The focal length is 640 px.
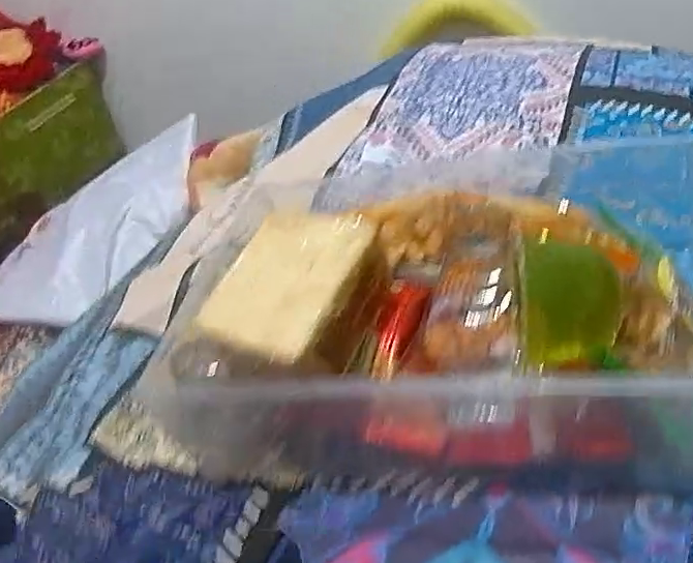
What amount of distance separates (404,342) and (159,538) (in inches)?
6.20

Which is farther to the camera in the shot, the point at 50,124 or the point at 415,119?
the point at 50,124

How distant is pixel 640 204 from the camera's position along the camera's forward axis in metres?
0.315

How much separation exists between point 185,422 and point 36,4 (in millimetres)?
1796

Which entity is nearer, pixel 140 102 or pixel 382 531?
pixel 382 531

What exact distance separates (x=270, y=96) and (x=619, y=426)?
1.490 metres

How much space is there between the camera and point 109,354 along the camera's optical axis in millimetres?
438

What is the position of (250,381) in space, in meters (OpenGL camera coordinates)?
(-0.040, -0.040, -0.260)

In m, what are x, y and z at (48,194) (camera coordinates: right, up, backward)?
(-0.762, 0.241, -1.492)

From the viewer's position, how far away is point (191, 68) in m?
1.591

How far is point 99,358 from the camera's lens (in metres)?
0.438

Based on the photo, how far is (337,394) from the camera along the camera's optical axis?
0.237m

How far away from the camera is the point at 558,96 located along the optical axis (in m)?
0.485

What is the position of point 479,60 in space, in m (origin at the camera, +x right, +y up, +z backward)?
(0.112, 0.205, -0.555)

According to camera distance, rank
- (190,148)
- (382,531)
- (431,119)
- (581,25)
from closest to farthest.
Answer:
(382,531)
(431,119)
(190,148)
(581,25)

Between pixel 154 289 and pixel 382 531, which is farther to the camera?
pixel 154 289

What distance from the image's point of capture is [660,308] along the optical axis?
22.4 centimetres

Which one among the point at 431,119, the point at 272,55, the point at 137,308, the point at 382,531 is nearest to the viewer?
the point at 382,531

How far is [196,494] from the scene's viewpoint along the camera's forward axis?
0.315m

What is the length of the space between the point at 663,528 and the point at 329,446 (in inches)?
5.63

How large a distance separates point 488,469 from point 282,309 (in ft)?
0.352

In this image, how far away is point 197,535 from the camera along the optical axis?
11.37 inches

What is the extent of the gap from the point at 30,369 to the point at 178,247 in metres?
0.165
